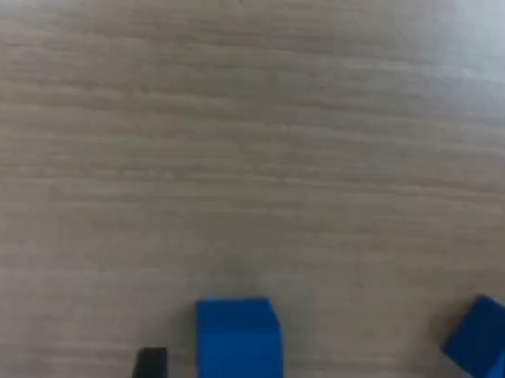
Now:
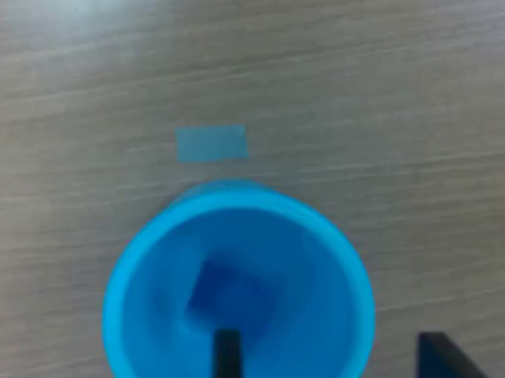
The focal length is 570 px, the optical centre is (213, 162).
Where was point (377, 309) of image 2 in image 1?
out of view
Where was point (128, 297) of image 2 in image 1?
out of view
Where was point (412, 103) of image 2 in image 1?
[48, 260]
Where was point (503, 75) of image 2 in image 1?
[181, 243]
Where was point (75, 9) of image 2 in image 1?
out of view
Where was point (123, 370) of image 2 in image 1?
out of view
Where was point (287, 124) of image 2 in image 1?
out of view
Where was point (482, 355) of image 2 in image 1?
out of view
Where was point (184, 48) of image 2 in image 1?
out of view
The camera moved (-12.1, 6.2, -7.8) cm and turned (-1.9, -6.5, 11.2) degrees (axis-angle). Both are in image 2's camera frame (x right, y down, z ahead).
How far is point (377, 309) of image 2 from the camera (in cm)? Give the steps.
Same point in image 1: out of view, so can't triangulate
Depth ≈ 28.8 cm
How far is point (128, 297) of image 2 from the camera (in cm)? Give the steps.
Same point in image 1: out of view, so can't triangulate
Depth ≈ 22.0 cm
